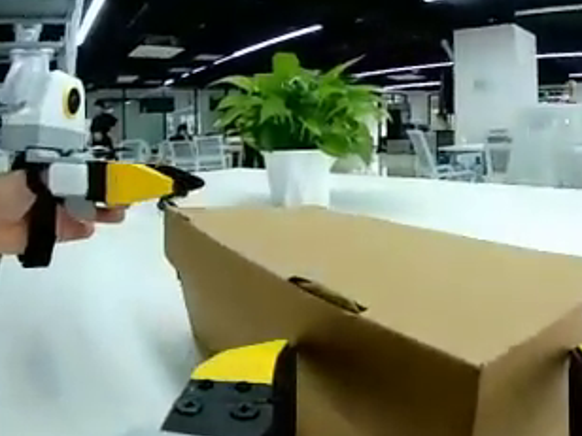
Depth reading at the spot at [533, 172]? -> 97.9 centimetres.
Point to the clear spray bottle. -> Not visible.
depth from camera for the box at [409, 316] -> 10.8 centimetres.
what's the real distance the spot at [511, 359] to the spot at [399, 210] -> 73.0 centimetres.
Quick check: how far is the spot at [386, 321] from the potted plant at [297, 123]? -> 72.0 centimetres.
